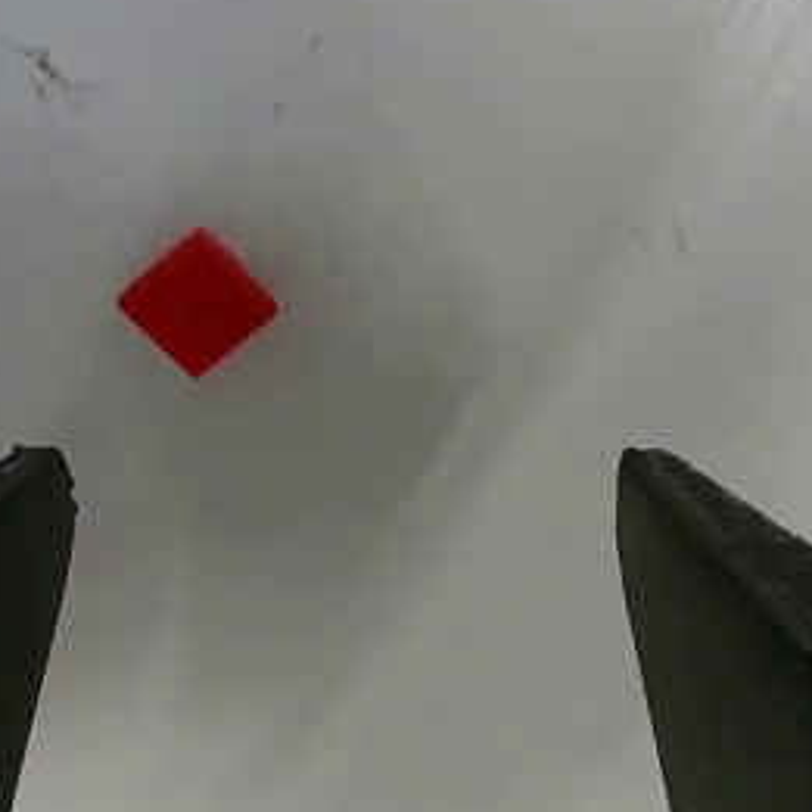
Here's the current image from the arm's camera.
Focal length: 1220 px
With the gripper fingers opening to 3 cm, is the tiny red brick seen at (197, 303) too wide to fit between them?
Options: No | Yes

No

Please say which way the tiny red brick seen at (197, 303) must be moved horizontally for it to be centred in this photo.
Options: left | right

right

